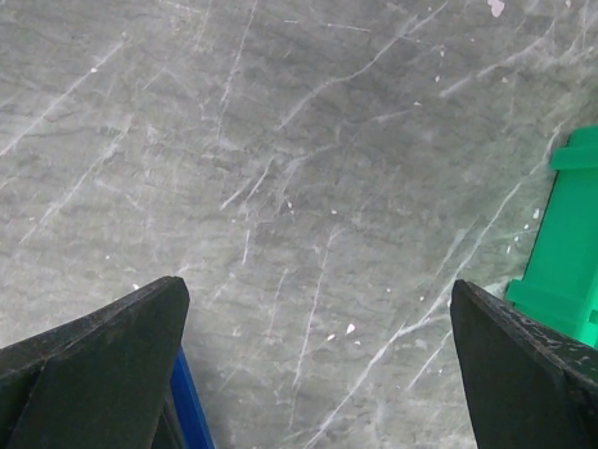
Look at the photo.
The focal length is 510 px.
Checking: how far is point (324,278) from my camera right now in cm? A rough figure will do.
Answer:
30 centimetres.
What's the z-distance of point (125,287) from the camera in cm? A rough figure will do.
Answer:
The camera is 28 centimetres from point (125,287).
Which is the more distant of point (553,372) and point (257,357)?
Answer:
It would be point (257,357).
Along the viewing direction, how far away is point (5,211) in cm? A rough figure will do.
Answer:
I'd say 27 centimetres.
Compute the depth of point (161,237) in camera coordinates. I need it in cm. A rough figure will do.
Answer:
29 centimetres or so.
